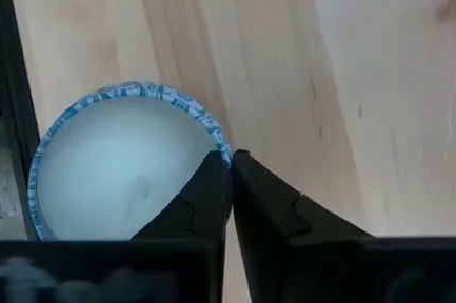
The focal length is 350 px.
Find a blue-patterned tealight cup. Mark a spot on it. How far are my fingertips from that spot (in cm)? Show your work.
Where the fingertips would meet: at (236, 171), depth ≈ 10.9 cm
Blue-patterned tealight cup: at (125, 145), depth ≈ 11.1 cm
Forward = object depth - fingertip depth = 11.1 - 10.9 = 0.2 cm
Right of the fingertips ≈ -3.5 cm
Down from the fingertips ≈ -0.8 cm
Straight-line distance = √(forward² + right² + down²) = √(0.2² + (-3.5)² + (-0.8)²) = 3.6 cm
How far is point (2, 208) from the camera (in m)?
0.448
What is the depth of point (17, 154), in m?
0.172
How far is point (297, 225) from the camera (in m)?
0.064
